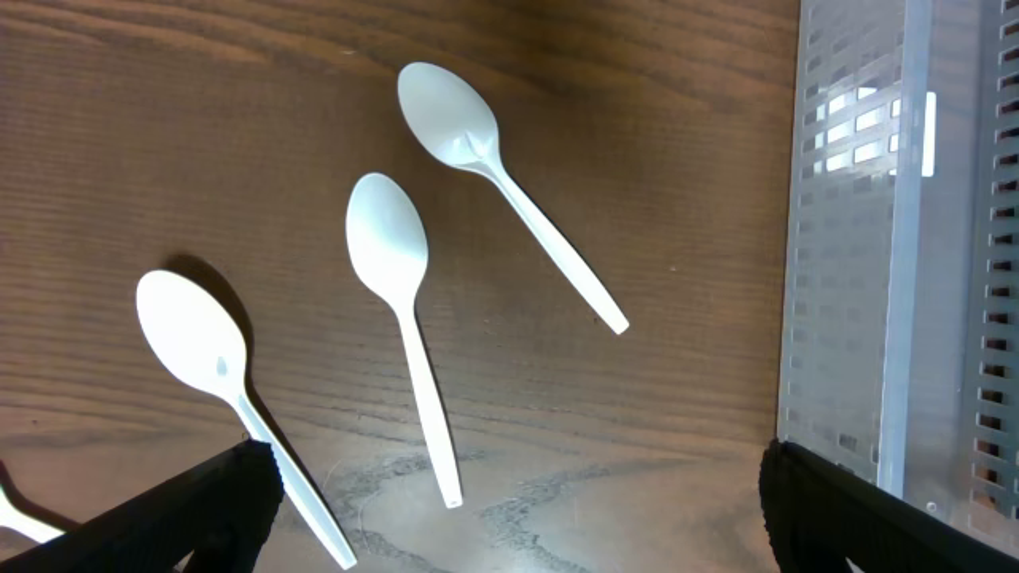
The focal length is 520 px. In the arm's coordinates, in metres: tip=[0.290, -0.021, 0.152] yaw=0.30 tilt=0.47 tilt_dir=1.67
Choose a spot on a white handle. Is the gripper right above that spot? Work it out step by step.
White handle: pixel (425, 392)
Spot straight below the gripper: (478, 356)
Offset right in the image ≈ -0.025 m
Offset up in the image ≈ -0.017 m
Image right, in the arm's axes = (cos(yaw), sin(yaw)) = (cos(0.30), sin(0.30)) = (0.955, 0.296)
Image up, in the arm's axes = (-sin(yaw), cos(yaw)) = (-0.296, 0.955)
Move = offset right × image right + offset up × image up = -0.025 × (0.955, 0.296) + (-0.017) × (-0.296, 0.955) = (-0.019, -0.024) m
Goal = tip + move = (0.290, -0.021) + (-0.019, -0.024) = (0.271, -0.045) m
Distance to move = √((-0.019)² + (-0.024)²) = 0.031 m
Lined up (within 0.02 m)? 0.031 ≥ 0.02, so no
